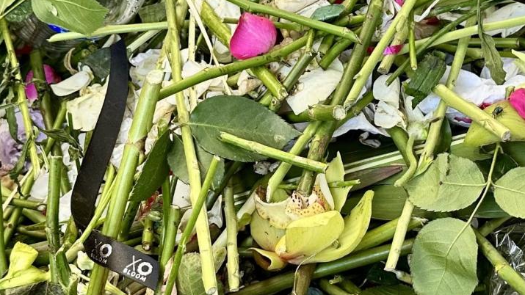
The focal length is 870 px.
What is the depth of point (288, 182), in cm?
58.6
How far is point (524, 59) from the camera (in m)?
0.61
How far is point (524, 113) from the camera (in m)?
0.59
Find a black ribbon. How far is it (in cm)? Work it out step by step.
Location: (95, 179)
Edge pixels: (111, 48), (116, 272)
Apparent size = sqrt((116 - 111)**2 + (272 - 48)**2) = 224 px
Real size ~ 14.9 cm
Distance from the camera = focal length * real size / apparent size = 870 * 14.9 / 224 = 57.9 cm
